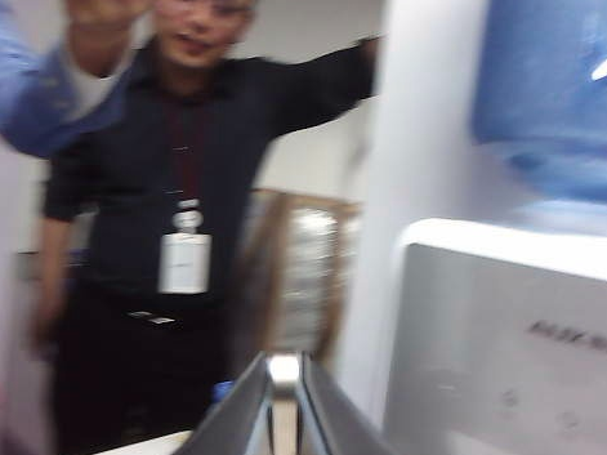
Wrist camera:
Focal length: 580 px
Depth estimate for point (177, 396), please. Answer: about 114.5 cm
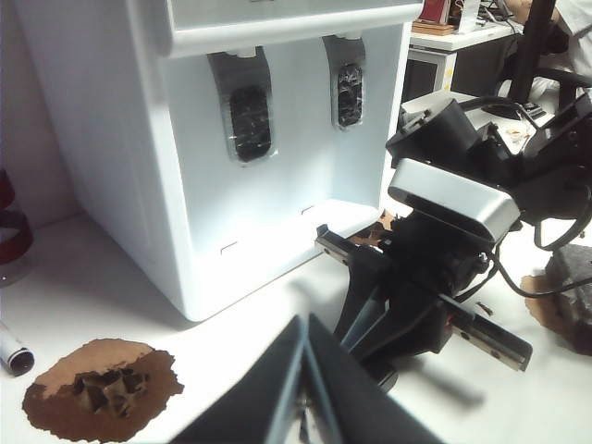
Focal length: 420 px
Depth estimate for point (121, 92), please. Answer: about 26.8 cm
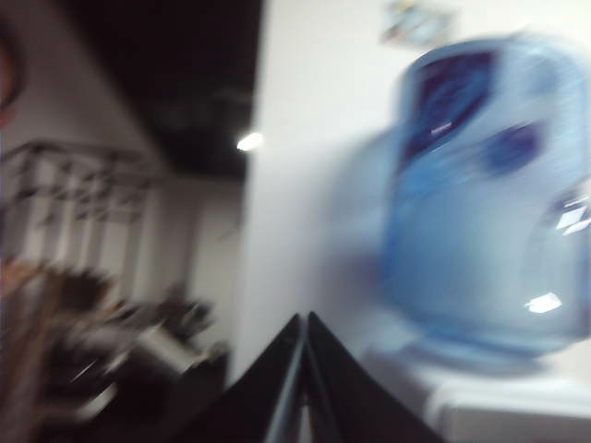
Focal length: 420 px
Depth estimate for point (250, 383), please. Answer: about 7.4 cm
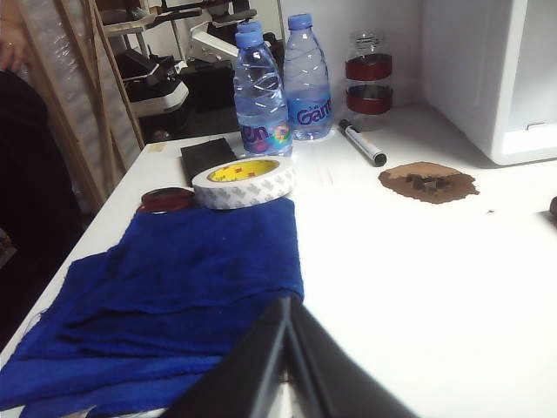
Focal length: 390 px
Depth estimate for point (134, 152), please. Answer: about 242.7 cm
